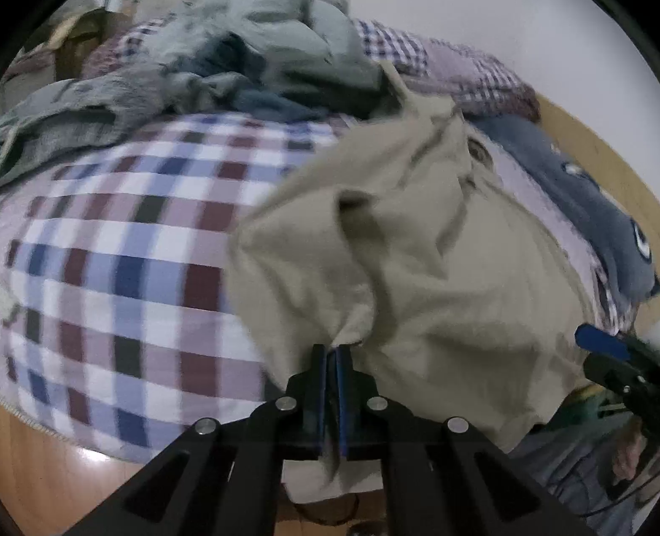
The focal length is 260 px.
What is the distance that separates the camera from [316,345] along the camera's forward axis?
114mm

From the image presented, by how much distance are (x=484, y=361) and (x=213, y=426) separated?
170 millimetres

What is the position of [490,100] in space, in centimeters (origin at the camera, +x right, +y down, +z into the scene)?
(66.9, -71.9, 76.0)

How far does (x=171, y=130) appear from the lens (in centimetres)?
19.3

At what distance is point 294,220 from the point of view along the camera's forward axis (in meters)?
0.125

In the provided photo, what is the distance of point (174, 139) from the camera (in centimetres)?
18.5

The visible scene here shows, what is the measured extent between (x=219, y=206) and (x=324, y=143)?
126 mm

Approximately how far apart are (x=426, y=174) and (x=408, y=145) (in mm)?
45

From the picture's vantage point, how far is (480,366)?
0.490 ft

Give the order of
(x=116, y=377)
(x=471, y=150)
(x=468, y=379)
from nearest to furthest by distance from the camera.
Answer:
(x=116, y=377), (x=468, y=379), (x=471, y=150)

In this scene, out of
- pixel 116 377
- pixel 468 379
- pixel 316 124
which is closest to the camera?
pixel 116 377

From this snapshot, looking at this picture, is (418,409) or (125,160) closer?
(418,409)

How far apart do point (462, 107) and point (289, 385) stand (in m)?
1.165

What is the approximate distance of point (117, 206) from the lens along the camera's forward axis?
131 millimetres

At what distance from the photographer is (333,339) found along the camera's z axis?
0.403 ft

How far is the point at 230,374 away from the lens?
0.409ft

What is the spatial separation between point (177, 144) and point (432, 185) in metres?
0.213

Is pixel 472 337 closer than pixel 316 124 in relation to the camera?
Yes

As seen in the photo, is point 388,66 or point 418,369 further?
point 388,66

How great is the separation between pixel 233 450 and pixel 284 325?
0.066 metres

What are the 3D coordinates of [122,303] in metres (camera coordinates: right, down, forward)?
(-0.122, 0.018, 0.115)

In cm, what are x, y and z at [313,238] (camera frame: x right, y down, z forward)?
(-0.8, -1.4, 12.2)

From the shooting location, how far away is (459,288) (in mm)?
150
